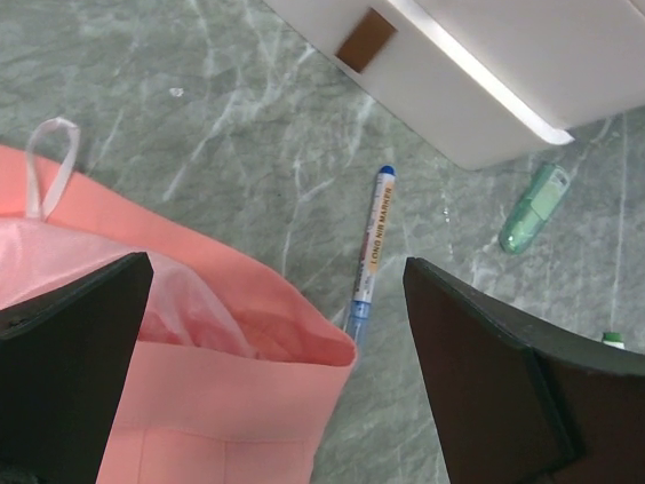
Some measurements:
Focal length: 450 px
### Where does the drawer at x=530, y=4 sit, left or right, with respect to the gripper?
right

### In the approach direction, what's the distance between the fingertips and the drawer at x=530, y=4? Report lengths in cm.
11.6 cm

